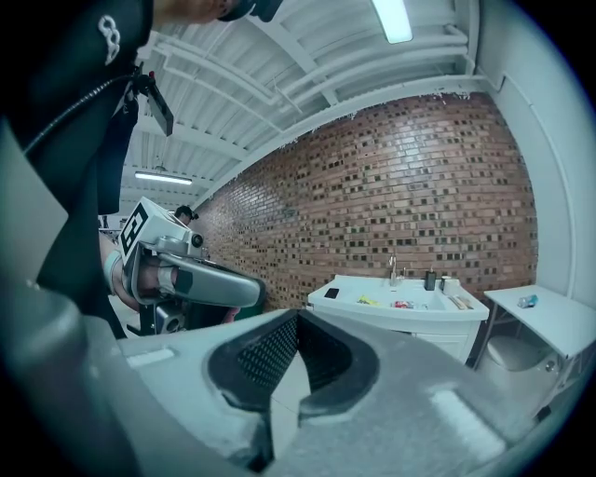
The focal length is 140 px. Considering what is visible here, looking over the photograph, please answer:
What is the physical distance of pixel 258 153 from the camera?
175.0 cm

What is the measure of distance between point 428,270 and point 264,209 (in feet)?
5.612

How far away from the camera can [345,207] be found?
3.564 feet

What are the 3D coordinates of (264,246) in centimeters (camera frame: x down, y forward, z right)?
(10.8, 169.0, -46.8)

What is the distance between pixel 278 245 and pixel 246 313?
0.867 m

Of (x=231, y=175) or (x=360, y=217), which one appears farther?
(x=231, y=175)

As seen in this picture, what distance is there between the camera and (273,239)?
1584 millimetres

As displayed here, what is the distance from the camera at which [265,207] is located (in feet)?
5.432

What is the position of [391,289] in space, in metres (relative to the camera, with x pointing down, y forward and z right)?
(0.332, 0.774, 0.580)

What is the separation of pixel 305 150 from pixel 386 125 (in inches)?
31.24

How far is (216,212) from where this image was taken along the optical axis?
2591 mm

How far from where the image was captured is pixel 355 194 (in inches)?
40.69

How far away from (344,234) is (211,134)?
2.035m

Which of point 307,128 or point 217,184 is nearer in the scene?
point 307,128

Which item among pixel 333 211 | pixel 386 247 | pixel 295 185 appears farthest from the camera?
pixel 295 185

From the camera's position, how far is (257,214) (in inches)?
69.20

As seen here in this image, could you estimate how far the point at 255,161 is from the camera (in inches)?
70.57

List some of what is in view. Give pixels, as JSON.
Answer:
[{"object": "cabinet", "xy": [443, 346]}]
